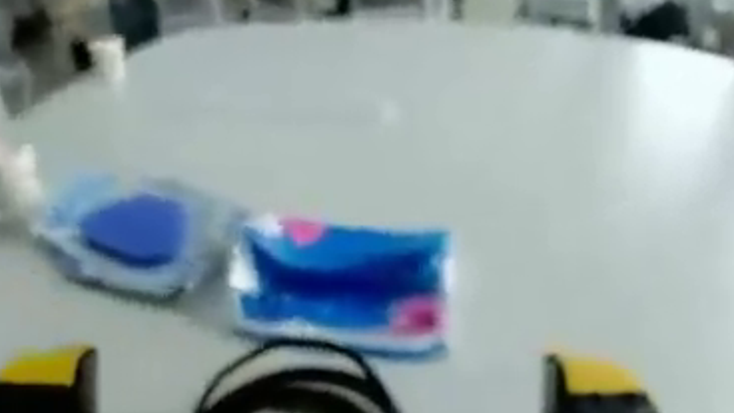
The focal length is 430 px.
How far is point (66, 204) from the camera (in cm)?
36.1
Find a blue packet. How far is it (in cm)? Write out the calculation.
Pixel: (366, 290)
Opposite edges: (227, 277), (446, 297)
Apparent size = √((446 - 227)² + (297 - 277)²) = 220 px
Real size ≈ 13.5 cm
Distance = focal length × real size / apparent size = 430 × 13.5 / 220 = 26.4 cm
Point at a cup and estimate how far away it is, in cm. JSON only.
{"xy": [108, 46], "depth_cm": 78.8}
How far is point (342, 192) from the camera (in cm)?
37.2
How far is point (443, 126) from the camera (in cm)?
46.2
